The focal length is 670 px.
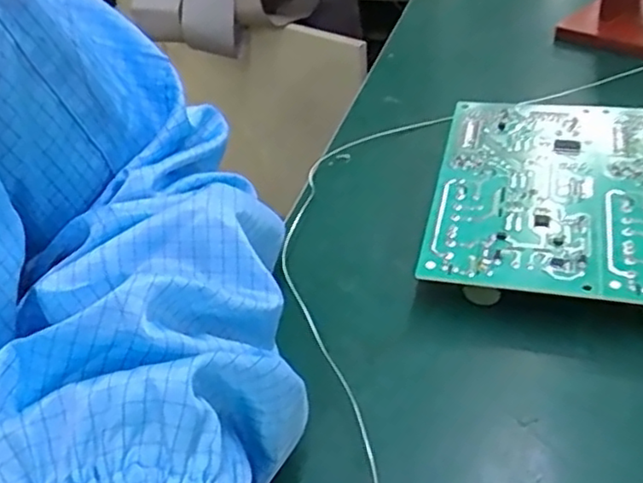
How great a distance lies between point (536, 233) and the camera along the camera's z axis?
30.8cm

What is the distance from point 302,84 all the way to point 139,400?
0.956m

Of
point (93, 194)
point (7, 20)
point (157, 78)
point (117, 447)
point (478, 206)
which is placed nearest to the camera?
point (117, 447)

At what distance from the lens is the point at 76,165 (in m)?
0.254

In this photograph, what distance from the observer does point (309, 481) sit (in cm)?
24.3

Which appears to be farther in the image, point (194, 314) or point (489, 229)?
point (489, 229)

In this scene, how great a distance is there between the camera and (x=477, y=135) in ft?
1.209

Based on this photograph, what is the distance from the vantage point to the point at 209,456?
6.97 inches

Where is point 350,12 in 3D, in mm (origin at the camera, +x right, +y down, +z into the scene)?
(45, -355, 1028)

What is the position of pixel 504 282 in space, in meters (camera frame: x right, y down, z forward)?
(0.078, 0.018, 0.288)

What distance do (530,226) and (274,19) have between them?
2.767 ft

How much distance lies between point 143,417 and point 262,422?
0.048m

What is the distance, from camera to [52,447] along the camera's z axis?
0.558 ft

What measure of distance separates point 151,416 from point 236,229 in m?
0.087

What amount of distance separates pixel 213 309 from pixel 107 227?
0.171 feet

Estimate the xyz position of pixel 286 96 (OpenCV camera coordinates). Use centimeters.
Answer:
(-6.0, -24.3, 111.2)

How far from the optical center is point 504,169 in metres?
0.344

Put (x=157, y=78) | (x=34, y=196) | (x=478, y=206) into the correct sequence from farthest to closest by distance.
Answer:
(x=478, y=206) > (x=157, y=78) > (x=34, y=196)

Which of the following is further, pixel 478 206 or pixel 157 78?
pixel 478 206

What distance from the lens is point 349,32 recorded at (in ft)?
3.368

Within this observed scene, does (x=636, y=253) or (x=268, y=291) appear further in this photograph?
(x=636, y=253)

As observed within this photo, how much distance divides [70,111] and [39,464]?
0.425ft

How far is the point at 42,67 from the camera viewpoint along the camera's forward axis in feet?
0.748
